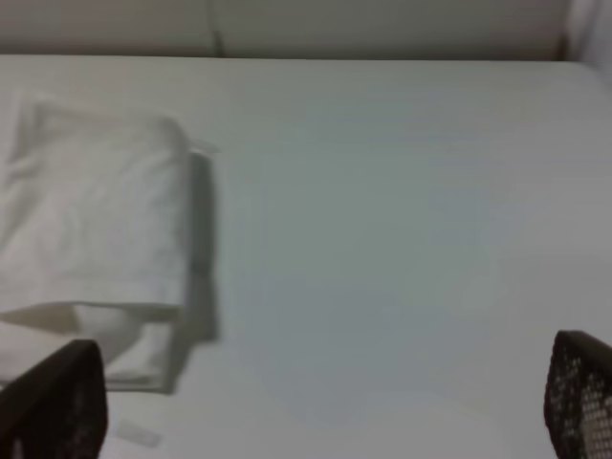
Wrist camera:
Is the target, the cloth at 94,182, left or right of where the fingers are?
left

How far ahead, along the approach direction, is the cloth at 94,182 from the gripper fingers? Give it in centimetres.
roughly 34.8 cm

